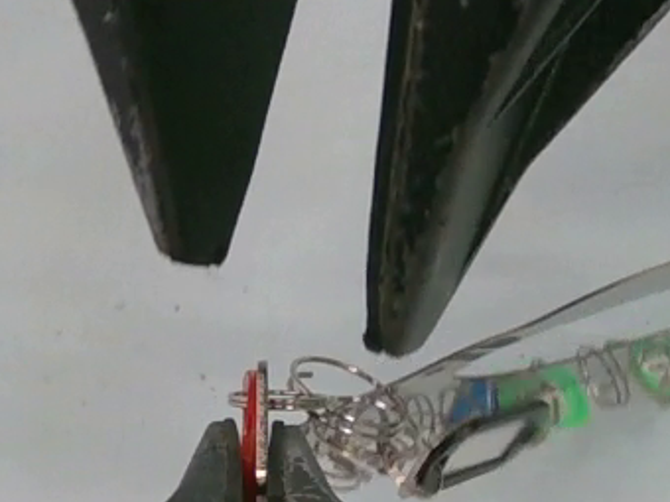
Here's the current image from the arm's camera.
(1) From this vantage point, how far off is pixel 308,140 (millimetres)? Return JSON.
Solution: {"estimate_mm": 466}
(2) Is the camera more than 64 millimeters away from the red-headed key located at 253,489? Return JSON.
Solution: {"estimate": true}
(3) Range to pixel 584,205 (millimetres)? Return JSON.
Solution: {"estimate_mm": 373}
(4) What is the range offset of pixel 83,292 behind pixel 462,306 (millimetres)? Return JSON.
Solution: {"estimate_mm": 164}
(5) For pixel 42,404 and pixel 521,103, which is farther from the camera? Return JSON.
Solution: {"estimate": "pixel 42,404"}
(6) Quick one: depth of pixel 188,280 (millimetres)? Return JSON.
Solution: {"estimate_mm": 506}
